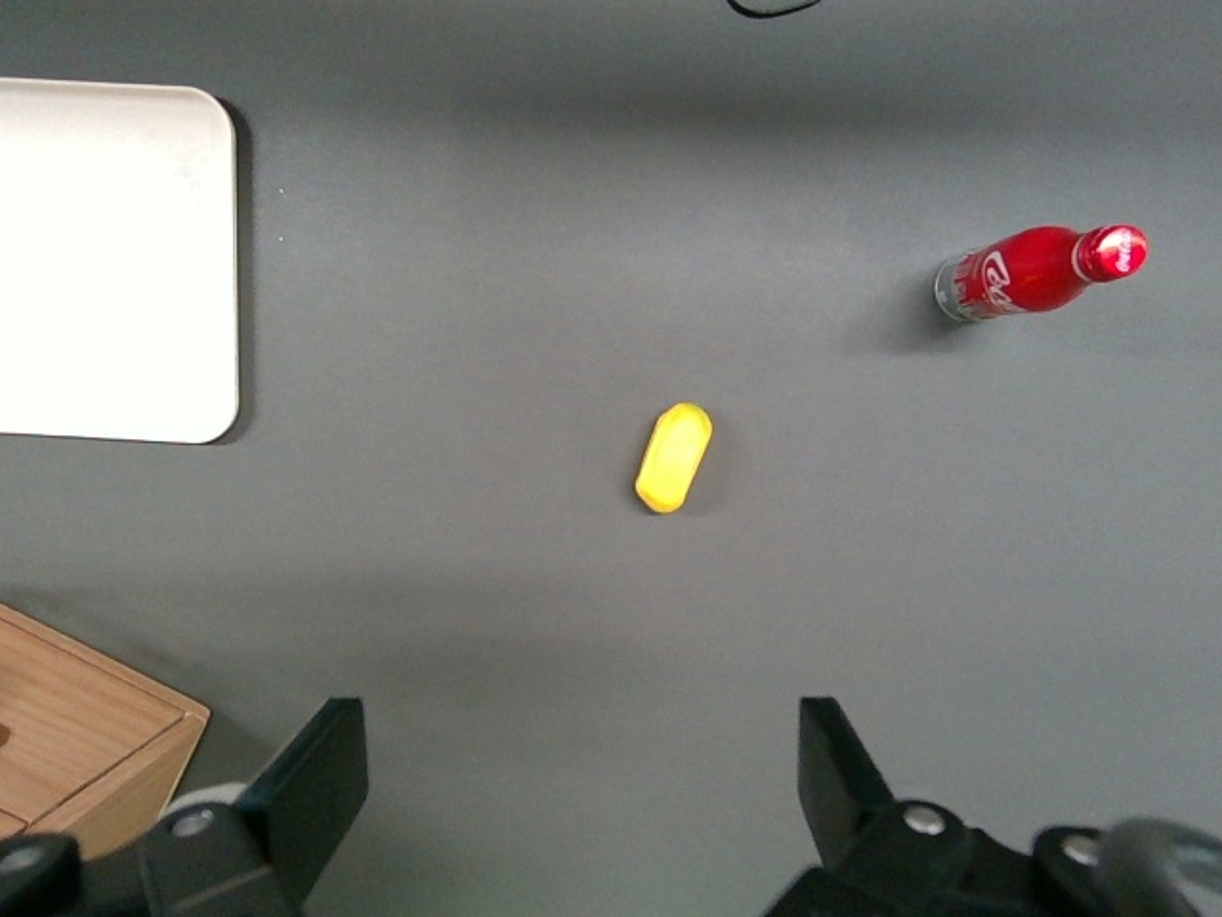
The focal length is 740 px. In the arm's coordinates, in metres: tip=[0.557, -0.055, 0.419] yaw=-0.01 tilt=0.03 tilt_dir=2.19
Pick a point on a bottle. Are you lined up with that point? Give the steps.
Bottle: at (1032, 270)
Going straight down, the gripper lands at: (619, 470)
Error right in the picture ≈ 0.248 m
Error up in the picture ≈ 0.129 m
Picture right, in the arm's axes = (cos(yaw), sin(yaw)) = (cos(-0.01), sin(-0.01)) = (1.000, -0.010)
Picture up, in the arm's axes = (-sin(yaw), cos(yaw)) = (0.010, 1.000)
Move = error right × picture right + error up × picture up = 0.248 × (1.000, -0.010) + 0.129 × (0.010, 1.000) = (0.249, 0.127) m
Target = tip + move = (0.557, -0.055) + (0.249, 0.127) = (0.806, 0.072) m
Distance to move = √(0.249² + 0.127²) = 0.280 m
Lined up (within 0.02 m)? 0.280 ≥ 0.02, so no
